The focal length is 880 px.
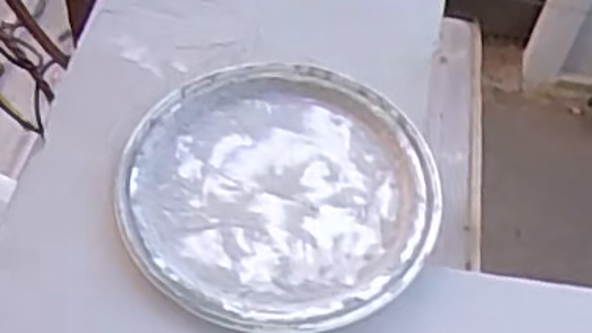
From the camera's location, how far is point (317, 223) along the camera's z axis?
493mm

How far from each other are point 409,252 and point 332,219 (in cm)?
4.6

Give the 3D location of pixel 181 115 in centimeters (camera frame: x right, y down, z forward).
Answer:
(-6.9, -3.1, 52.8)

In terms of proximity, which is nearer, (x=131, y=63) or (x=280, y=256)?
(x=280, y=256)

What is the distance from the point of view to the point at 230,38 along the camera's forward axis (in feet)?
1.897

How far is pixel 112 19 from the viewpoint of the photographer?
0.582m

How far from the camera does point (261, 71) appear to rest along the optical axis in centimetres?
54.8

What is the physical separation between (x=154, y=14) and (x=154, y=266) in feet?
0.664

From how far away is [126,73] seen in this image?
55.9 centimetres

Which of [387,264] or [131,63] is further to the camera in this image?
[131,63]

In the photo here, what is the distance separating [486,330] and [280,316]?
10.3 cm

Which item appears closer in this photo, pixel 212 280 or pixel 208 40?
pixel 212 280

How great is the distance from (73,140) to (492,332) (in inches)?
10.37

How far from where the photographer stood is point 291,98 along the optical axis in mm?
544

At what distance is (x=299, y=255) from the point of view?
48.0 centimetres

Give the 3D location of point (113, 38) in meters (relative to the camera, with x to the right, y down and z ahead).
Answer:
(-0.119, -0.084, 0.570)

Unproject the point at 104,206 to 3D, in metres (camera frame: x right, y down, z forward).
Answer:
(-0.106, 0.022, 0.482)

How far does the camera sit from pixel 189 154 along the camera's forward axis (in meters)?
0.517

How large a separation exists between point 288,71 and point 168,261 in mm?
151

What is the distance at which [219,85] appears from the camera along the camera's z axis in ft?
1.764
